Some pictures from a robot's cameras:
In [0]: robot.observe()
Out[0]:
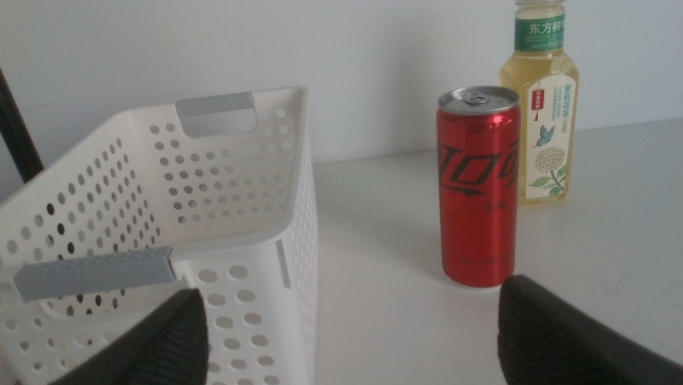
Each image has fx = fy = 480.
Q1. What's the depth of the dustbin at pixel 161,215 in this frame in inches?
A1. around 19.3 inches

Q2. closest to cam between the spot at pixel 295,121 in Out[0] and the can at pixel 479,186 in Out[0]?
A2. the can at pixel 479,186 in Out[0]

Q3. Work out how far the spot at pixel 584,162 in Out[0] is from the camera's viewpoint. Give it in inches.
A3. around 21.5 inches

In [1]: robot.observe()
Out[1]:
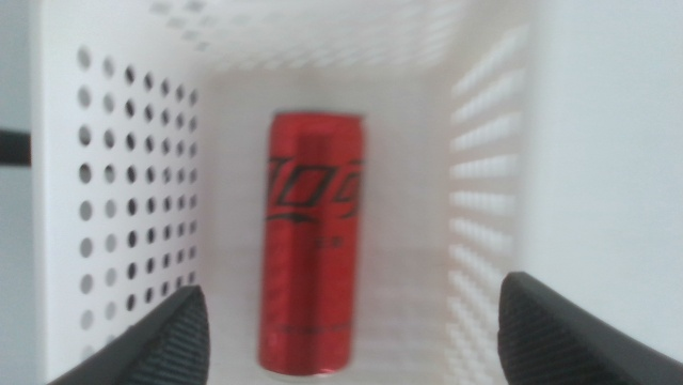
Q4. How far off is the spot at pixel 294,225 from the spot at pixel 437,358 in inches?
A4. around 4.6 inches

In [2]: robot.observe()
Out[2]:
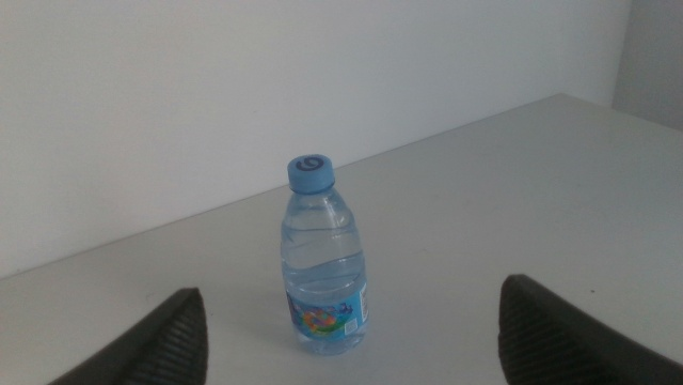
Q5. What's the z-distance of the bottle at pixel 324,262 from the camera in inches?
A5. around 13.8 inches

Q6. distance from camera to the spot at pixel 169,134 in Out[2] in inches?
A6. around 21.2 inches

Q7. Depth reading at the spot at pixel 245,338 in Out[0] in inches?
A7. around 10.5 inches

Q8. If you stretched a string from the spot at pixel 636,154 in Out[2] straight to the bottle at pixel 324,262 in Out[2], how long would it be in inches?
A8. around 19.1 inches

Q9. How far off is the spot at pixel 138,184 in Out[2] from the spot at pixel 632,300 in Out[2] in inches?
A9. around 20.1 inches

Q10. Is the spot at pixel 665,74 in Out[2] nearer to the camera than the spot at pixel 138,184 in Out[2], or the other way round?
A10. the spot at pixel 138,184 in Out[2]

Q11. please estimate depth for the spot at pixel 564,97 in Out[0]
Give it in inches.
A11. around 16.4 inches

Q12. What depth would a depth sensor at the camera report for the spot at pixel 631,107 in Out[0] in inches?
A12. around 23.6 inches

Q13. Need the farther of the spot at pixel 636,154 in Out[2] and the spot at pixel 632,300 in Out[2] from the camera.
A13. the spot at pixel 636,154 in Out[2]

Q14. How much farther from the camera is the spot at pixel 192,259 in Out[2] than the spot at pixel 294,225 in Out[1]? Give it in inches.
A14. 11.7 inches

